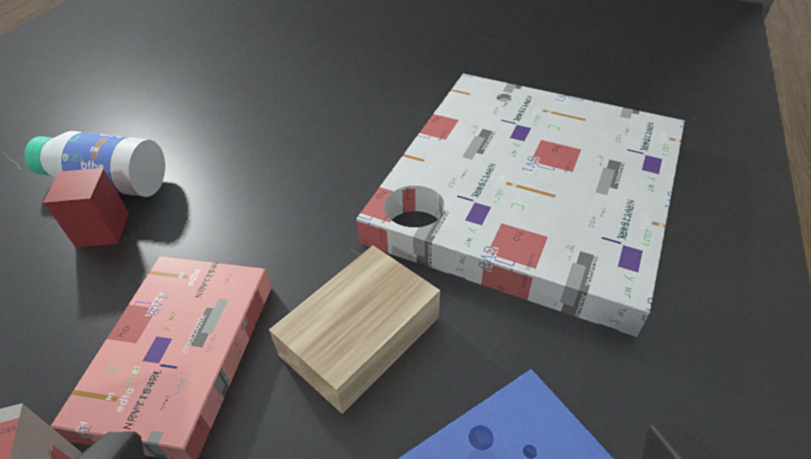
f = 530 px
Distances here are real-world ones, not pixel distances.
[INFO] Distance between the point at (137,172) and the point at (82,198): 5.1 cm
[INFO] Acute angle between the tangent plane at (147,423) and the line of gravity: 90 deg
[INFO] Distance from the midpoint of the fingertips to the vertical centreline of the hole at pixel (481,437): 7.9 cm
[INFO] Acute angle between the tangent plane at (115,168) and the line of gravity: 35 deg
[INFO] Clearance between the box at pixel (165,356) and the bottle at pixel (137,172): 7.8 cm
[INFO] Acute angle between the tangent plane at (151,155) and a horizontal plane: 90 deg
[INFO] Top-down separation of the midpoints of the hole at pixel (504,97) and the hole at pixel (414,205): 15.3 cm
